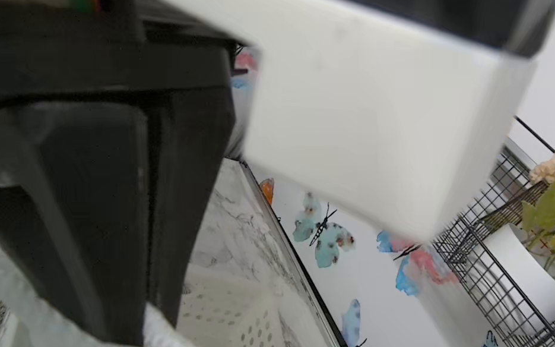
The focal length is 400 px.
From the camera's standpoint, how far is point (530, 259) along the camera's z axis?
34.0 centimetres

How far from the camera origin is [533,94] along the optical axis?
506mm

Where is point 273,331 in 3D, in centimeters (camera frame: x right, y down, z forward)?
(-0.1, 16.8, 46.2)

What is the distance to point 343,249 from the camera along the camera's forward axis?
2.305 feet

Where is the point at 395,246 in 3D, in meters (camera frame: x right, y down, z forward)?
(0.198, 0.112, 0.632)

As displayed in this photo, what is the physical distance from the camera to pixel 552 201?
335mm

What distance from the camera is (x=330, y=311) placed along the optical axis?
702 millimetres

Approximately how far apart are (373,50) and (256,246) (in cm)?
66.8

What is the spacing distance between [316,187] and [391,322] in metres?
0.635

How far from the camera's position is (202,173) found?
0.089 metres

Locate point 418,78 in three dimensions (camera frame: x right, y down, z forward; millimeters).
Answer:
(15, -9, 39)

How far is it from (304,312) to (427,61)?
650mm

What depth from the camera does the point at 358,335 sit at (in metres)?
0.655

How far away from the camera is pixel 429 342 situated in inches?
22.31

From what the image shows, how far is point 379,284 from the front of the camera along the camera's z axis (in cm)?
64.2
